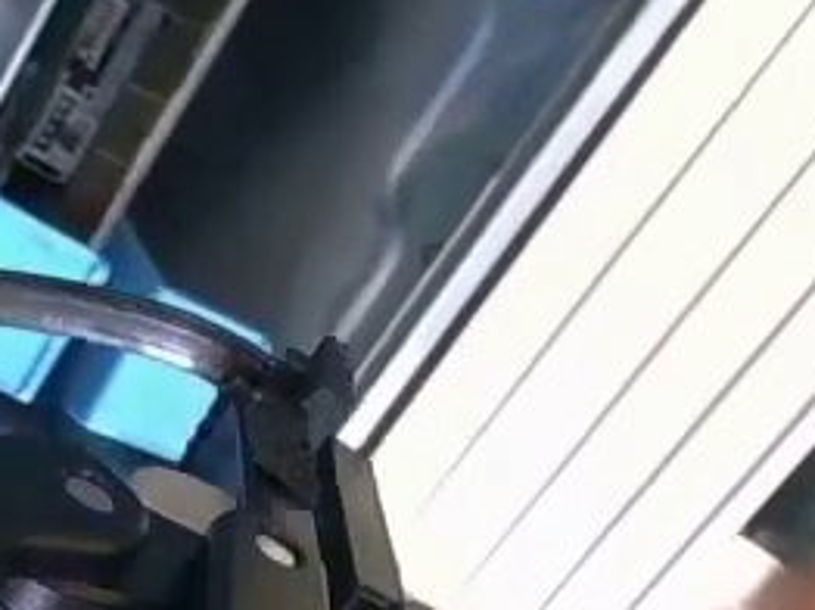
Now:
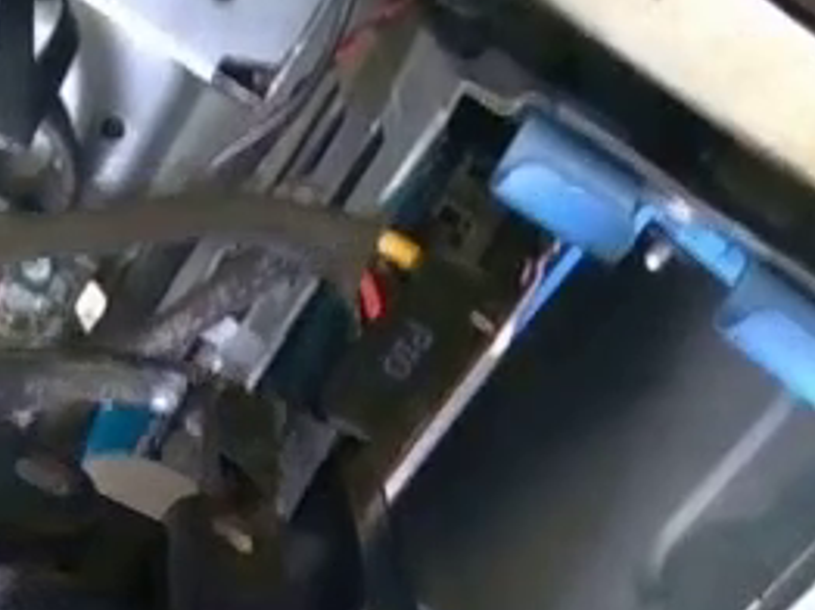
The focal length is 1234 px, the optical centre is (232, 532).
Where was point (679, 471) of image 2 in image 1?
[393, 116]
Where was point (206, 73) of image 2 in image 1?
out of view
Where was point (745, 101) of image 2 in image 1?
out of view
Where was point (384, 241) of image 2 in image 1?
out of view
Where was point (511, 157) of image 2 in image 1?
out of view
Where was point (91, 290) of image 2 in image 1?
out of view
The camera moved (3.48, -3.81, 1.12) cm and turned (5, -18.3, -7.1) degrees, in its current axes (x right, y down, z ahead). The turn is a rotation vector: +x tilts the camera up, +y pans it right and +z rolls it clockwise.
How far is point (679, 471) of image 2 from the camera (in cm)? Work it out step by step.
Match in image 1: (393, 116)
Lens distortion: small
Corrected for the turn = (393, 116) rotated by (-5, 18.3, 7.1) degrees = (866, 247)
Shift in y = 247 - 471 = -224 px
Pixels from centre = 247 - 532 = -285 px
Depth = (focal length × move down - pixels from centre × move ahead) / shift = (1234 × (-3.81) - (-285) × 1.12) / (-224) = (-4701.54 - (-319.2)) / (-224) = -4382.34 / (-224) = 19.6 cm
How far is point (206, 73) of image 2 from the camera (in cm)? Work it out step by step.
Match in image 1: out of view, so can't triangulate
Depth ≈ 18.7 cm
